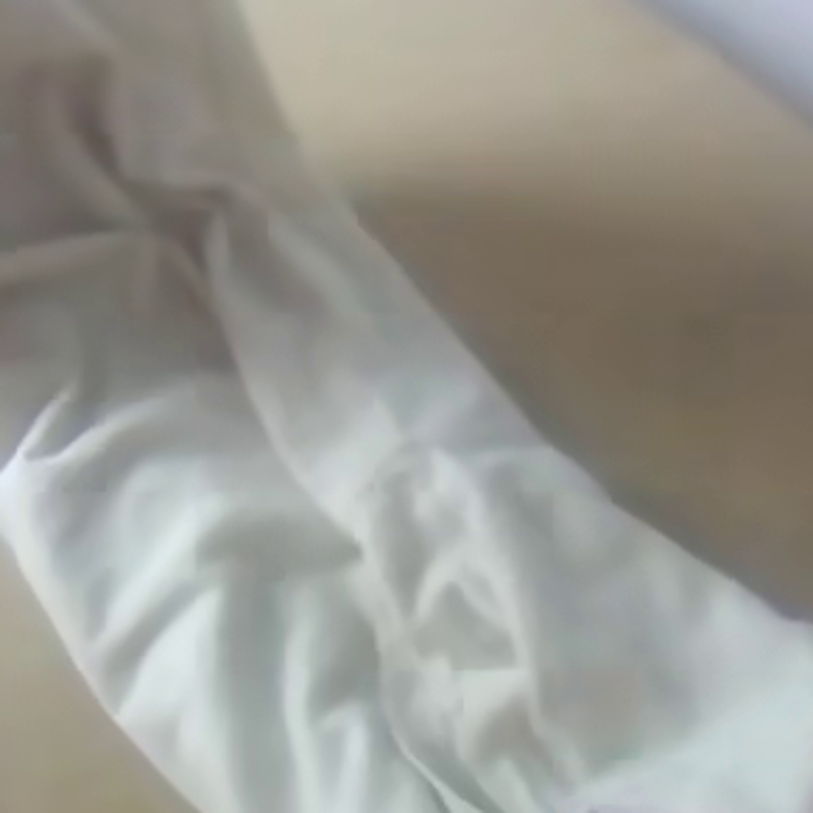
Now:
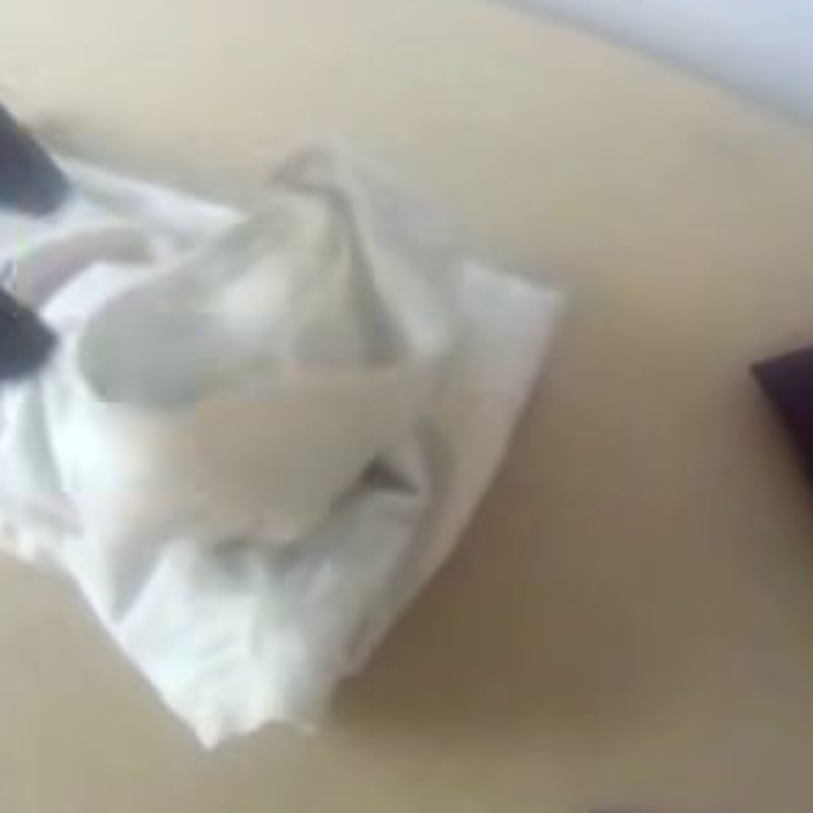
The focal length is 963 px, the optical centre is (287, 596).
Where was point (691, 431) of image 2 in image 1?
out of view
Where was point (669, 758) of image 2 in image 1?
out of view
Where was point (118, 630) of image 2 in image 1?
out of view
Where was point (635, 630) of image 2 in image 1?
out of view
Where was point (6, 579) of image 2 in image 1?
out of view
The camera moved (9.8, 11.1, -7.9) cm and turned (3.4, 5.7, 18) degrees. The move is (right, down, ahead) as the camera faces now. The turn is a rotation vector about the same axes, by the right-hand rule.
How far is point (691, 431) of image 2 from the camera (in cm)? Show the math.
In image 1: out of view, so can't triangulate
Depth: about 31.9 cm
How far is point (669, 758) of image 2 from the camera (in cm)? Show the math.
In image 1: out of view, so can't triangulate
Depth: about 28.5 cm
